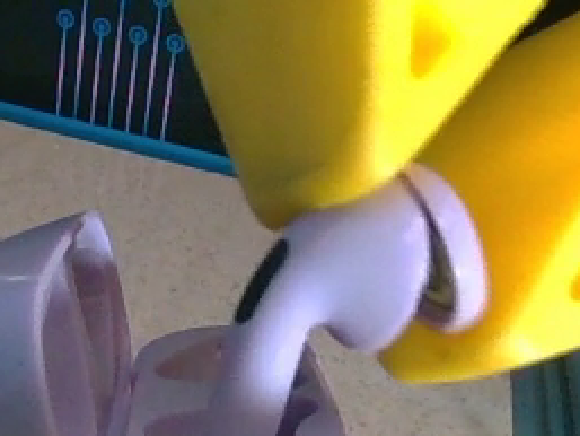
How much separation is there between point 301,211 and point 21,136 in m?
0.744

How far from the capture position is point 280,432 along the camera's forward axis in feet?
0.243

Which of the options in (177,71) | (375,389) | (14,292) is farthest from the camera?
(177,71)

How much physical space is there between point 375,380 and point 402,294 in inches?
18.76

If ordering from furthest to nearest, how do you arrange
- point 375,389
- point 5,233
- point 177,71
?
point 177,71
point 5,233
point 375,389

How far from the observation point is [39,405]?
0.197 ft

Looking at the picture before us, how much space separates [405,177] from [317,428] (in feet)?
0.072

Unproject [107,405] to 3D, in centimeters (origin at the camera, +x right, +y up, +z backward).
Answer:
(-1.6, -1.6, -7.5)

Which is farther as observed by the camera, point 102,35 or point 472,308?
point 102,35

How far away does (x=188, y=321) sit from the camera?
55.6cm

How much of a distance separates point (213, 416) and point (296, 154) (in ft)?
0.073

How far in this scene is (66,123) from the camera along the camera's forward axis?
84.2 cm

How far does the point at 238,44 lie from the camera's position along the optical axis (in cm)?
7.9

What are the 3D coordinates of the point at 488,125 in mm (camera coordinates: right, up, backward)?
(22, 10, -98)

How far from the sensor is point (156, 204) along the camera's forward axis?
2.295ft

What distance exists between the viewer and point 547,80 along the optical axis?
3.81 inches

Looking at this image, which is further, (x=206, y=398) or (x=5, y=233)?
(x=5, y=233)

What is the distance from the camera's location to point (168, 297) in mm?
577

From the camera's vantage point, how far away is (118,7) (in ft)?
2.611

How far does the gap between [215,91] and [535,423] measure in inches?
19.54

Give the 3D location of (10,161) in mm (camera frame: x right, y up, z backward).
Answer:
(-234, 47, -720)

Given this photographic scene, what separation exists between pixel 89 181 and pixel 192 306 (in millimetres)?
192

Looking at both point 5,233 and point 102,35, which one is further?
point 102,35
